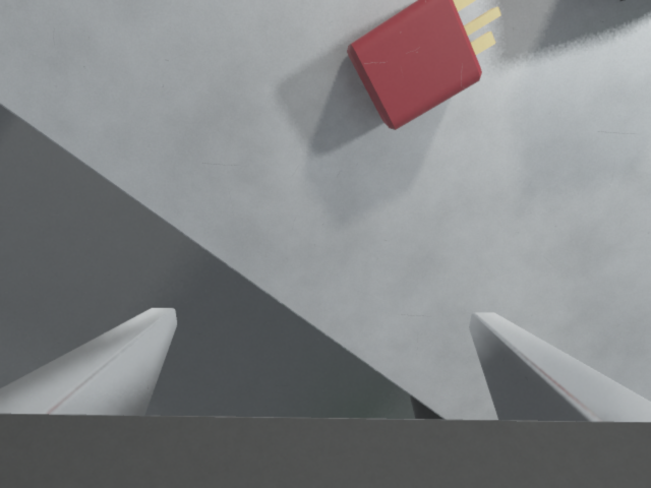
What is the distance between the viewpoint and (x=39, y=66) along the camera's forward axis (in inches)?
8.68

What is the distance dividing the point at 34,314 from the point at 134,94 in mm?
1428

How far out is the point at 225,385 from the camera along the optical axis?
4.785 ft

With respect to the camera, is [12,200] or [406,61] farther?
[12,200]

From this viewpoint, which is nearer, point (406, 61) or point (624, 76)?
point (406, 61)

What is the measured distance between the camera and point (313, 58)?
0.218 meters

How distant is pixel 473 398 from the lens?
309mm

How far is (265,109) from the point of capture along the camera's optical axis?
0.229 m

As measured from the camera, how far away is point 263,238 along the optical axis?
259 mm

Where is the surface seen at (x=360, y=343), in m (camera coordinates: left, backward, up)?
(-0.024, -0.290, -0.069)

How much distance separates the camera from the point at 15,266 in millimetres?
1277

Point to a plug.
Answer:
[420,58]

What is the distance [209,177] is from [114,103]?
2.45 inches

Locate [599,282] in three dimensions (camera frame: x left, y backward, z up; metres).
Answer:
(-0.176, -0.270, -0.025)

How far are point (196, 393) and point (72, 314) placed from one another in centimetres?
48.4

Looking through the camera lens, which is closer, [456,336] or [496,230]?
[496,230]

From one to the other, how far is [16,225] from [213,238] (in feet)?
4.173

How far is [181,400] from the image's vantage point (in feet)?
4.873
